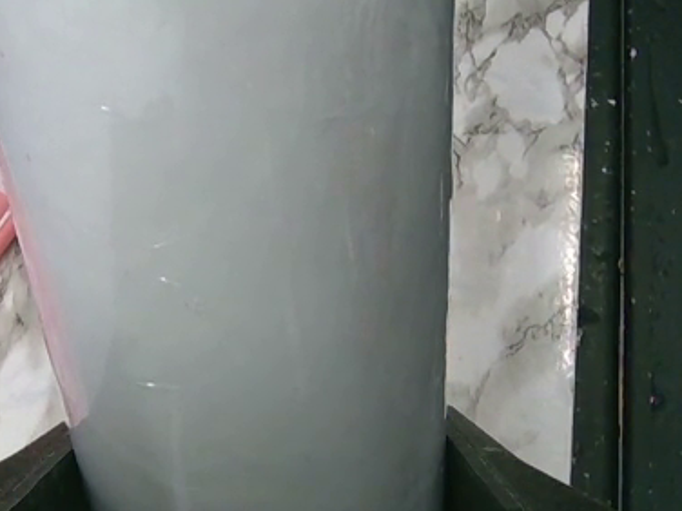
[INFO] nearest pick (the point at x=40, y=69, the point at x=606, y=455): point at x=40, y=69
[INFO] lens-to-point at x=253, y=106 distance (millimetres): 73
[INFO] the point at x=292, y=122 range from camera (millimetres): 75
